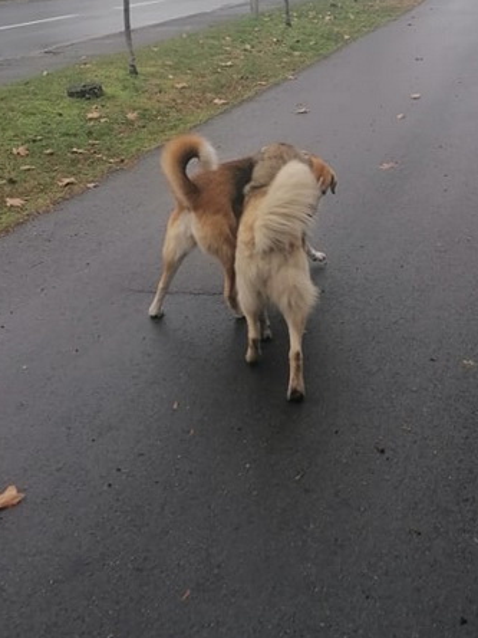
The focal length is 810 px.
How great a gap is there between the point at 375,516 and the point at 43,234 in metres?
4.03

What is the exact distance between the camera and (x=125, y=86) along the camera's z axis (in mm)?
11351

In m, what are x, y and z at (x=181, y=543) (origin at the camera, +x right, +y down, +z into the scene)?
(-0.20, 0.80, 3.06)

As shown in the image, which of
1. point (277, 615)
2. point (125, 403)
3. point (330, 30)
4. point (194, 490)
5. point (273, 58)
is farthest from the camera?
point (330, 30)

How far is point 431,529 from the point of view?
299 centimetres

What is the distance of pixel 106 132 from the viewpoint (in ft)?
30.3

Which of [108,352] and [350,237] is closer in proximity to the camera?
[108,352]

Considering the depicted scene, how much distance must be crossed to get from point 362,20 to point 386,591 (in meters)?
18.6

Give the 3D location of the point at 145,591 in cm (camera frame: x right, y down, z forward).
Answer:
(-30, 90, 287)

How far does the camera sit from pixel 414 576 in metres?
2.79

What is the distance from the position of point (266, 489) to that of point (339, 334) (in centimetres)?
137

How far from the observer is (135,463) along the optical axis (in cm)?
354

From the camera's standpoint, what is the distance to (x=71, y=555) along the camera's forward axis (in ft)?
10.1

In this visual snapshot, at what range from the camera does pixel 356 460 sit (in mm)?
3399

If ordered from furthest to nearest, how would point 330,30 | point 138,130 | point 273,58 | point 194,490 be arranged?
point 330,30 > point 273,58 > point 138,130 > point 194,490

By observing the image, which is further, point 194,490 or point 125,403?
point 125,403

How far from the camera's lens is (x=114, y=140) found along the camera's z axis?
9.00 metres

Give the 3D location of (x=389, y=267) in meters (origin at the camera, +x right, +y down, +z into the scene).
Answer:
(0.99, -0.33, 5.23)

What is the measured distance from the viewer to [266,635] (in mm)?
2633

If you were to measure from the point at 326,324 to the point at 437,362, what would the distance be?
0.74m

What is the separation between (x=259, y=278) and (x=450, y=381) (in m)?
1.06

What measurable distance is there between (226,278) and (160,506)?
1.63m

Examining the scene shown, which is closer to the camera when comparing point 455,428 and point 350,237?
point 455,428
